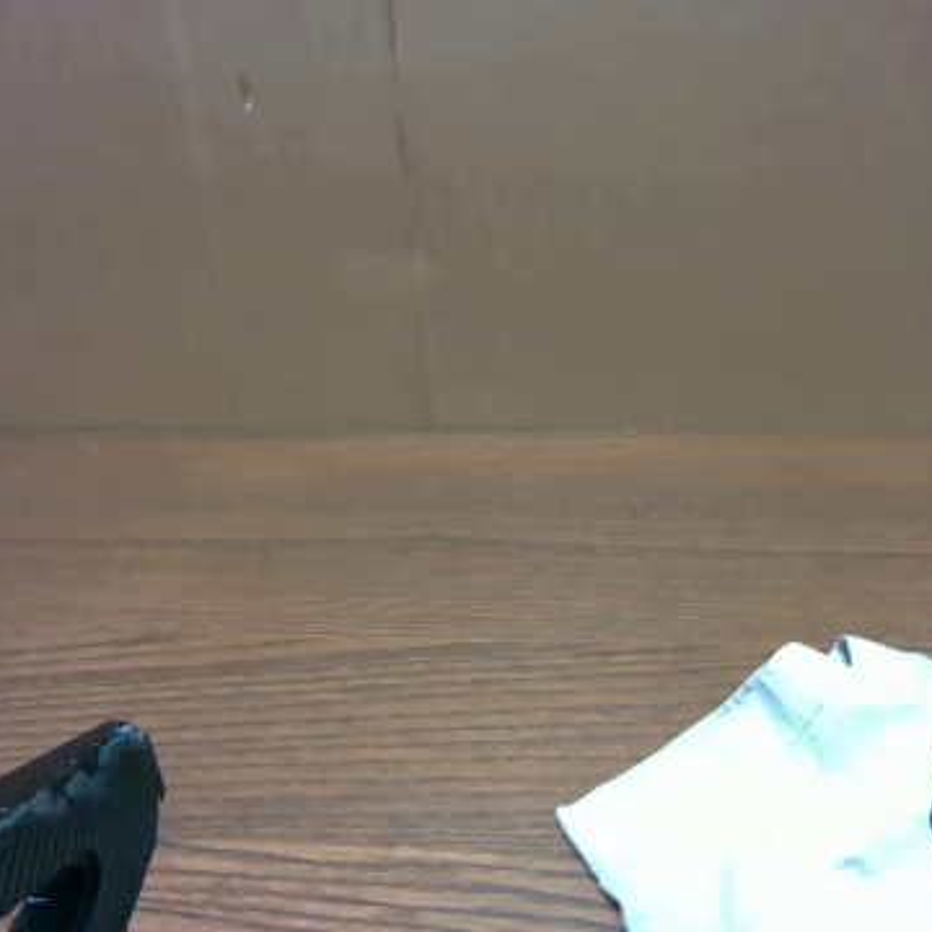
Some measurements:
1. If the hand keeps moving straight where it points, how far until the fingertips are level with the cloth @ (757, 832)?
14.8 cm
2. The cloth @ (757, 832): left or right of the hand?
Right
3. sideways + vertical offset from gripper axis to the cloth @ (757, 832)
Right by 7.5 cm, down by 17.5 cm
